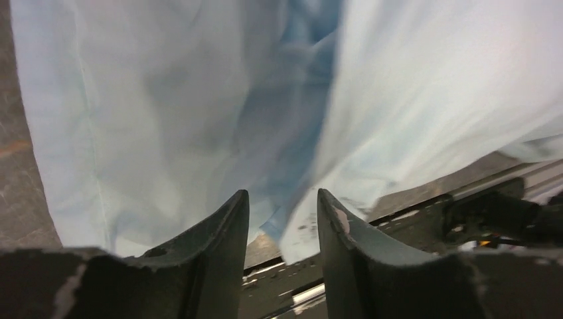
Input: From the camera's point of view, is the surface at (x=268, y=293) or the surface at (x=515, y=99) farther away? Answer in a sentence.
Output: Of the pair the surface at (x=515, y=99) and the surface at (x=268, y=293), the one farther out is the surface at (x=268, y=293).
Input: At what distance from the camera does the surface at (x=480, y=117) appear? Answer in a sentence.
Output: Seen from the camera, the surface at (x=480, y=117) lies at a depth of 194 millimeters.
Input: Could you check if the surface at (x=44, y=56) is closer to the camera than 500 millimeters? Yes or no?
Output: Yes.
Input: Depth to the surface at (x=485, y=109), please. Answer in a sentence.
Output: Looking through the camera, the surface at (x=485, y=109) is about 188 millimeters away.
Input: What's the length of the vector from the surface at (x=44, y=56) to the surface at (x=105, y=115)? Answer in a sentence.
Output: The surface at (x=44, y=56) and the surface at (x=105, y=115) are 55 millimeters apart.
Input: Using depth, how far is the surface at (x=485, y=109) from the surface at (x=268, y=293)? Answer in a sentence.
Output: A string stretched from the surface at (x=485, y=109) to the surface at (x=268, y=293) would measure 268 millimeters.
